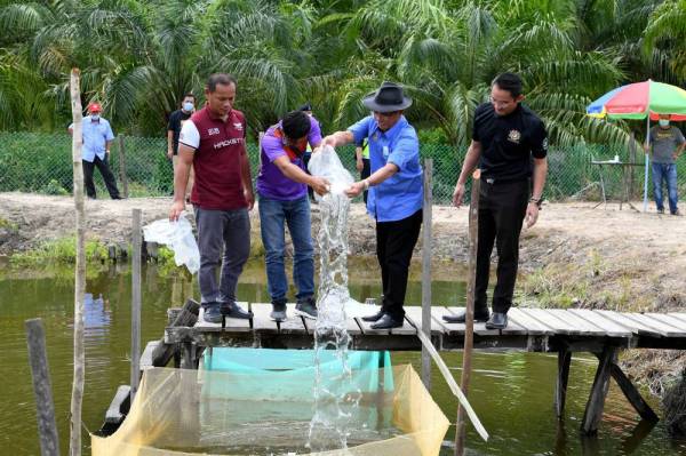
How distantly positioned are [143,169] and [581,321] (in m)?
12.4

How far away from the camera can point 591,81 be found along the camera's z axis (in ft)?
65.3

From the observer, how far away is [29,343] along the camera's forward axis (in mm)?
4227

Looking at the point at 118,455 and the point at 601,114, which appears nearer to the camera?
the point at 118,455

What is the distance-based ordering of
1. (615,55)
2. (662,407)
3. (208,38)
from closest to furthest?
(662,407)
(208,38)
(615,55)

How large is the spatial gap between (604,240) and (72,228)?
8134 millimetres

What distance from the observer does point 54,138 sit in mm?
18359

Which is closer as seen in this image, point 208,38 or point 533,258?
point 533,258

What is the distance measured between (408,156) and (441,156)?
12.6m

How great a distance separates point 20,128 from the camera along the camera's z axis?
71.8 feet

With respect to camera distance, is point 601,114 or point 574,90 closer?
point 601,114

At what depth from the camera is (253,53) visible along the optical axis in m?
19.1

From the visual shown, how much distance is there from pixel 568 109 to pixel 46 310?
11104mm

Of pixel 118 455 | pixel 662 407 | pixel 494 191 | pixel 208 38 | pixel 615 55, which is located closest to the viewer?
pixel 118 455

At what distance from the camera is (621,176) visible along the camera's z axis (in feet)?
64.6

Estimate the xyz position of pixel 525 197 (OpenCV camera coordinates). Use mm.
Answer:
(1195, -202, 6973)

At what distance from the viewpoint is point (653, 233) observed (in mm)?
14383

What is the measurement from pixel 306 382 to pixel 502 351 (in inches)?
54.9

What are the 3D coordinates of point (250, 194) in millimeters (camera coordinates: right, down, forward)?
(-622, -224, 7195)

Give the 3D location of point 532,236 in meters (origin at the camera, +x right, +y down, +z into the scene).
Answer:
(2.94, 0.12, 16.52)

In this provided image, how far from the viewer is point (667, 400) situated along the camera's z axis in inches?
334

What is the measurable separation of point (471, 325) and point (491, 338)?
102 centimetres

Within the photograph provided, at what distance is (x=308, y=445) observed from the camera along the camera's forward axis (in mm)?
6895
